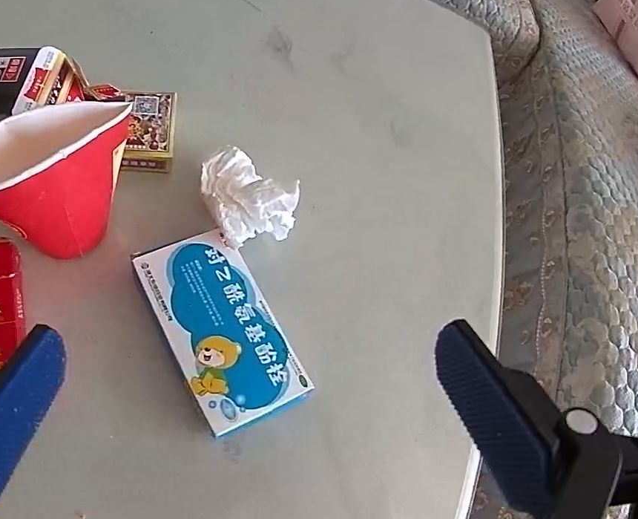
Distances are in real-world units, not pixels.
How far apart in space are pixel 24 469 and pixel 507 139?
2.809 feet

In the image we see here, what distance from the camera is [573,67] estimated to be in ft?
2.327

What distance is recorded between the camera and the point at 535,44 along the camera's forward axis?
0.757m

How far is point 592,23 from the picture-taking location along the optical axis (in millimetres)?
905

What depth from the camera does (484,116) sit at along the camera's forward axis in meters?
0.433

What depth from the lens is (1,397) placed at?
73 mm

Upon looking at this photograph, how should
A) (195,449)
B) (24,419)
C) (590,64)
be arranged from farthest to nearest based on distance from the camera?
(590,64) → (195,449) → (24,419)

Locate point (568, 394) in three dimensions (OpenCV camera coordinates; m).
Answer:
(0.287, 0.160, 0.449)

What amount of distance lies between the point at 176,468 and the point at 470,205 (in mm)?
296

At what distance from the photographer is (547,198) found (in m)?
0.627

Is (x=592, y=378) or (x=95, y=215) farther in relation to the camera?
(x=592, y=378)

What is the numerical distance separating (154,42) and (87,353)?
266 millimetres

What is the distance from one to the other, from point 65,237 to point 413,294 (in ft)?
0.742

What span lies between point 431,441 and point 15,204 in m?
0.274

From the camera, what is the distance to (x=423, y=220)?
1.132 ft

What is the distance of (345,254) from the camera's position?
31.0 centimetres

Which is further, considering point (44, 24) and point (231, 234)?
point (44, 24)

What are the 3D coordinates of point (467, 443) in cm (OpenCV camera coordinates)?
(10.1, 12.4, 27.8)

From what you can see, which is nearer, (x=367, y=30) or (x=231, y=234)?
(x=231, y=234)

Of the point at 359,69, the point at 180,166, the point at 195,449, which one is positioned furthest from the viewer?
the point at 359,69

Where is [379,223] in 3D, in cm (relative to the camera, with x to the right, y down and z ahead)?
(4.4, -2.5, 33.0)

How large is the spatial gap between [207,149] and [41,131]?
13.7 cm

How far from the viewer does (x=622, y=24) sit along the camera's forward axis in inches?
33.73
